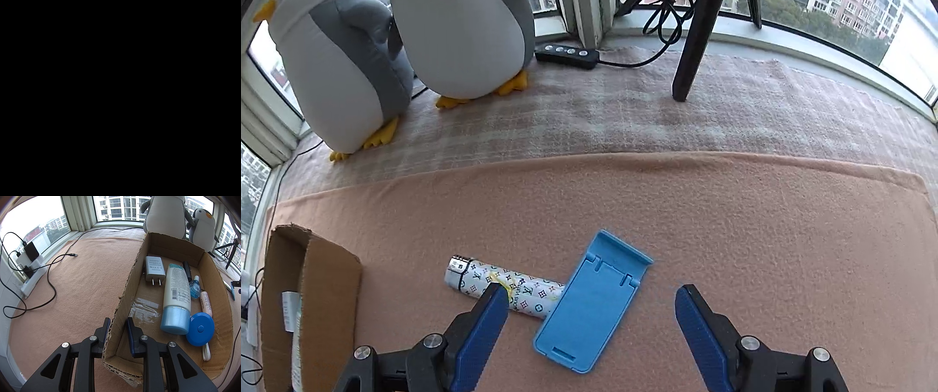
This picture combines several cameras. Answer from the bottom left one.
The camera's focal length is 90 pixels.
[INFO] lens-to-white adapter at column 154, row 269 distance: 15.0 cm
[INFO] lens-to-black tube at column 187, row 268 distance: 15.6 cm
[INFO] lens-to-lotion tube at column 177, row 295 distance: 11.2 cm
